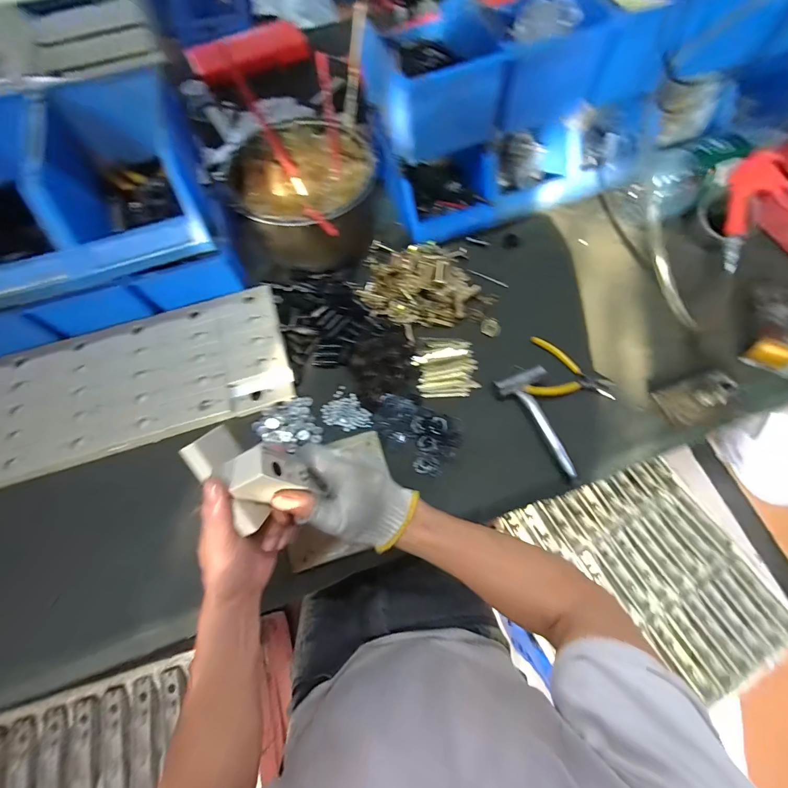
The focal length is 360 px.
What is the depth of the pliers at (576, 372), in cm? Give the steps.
Opposite edges: (525, 389), (615, 398)
Actual span parallel to the image plane ≈ 13.8 cm
Span in the image = √((615 - 525)² + (398 - 389)²) = 90 px
Distance from the camera = focal length · actual span / span in the image = 360 · 13.8 / 90 = 55.2 cm
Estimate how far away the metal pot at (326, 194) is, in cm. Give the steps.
Opposite edges: (302, 119), (301, 271)
Actual span parallel to the image plane ≈ 26.5 cm
Span in the image = √((302 - 301)² + (271 - 119)²) = 152 px
Distance from the camera = focal length · actual span / span in the image = 360 · 26.5 / 152 = 62.8 cm
